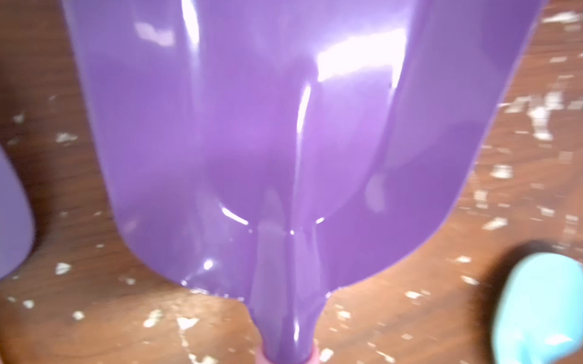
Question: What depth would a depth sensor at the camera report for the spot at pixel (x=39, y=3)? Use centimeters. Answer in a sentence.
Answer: The estimated depth of the spot at pixel (x=39, y=3) from the camera is 10.2 cm.

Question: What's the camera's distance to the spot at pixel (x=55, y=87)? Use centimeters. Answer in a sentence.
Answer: Along the camera's viewing axis, the spot at pixel (x=55, y=87) is 10.6 cm out.

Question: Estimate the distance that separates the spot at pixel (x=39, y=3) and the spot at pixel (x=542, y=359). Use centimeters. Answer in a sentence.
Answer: The straight-line distance between the spot at pixel (x=39, y=3) and the spot at pixel (x=542, y=359) is 32.2 cm.

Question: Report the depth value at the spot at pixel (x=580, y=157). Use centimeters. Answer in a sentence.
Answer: The distance between the lens and the spot at pixel (x=580, y=157) is 19.5 cm.

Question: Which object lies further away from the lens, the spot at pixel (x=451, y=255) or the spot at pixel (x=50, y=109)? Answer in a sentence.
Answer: In this photo, of the spot at pixel (x=451, y=255) and the spot at pixel (x=50, y=109), the more distant one is the spot at pixel (x=451, y=255).

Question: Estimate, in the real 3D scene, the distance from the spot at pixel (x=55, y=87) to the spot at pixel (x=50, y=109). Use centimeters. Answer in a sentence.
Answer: Between the spot at pixel (x=55, y=87) and the spot at pixel (x=50, y=109), the distance is 0.8 cm.

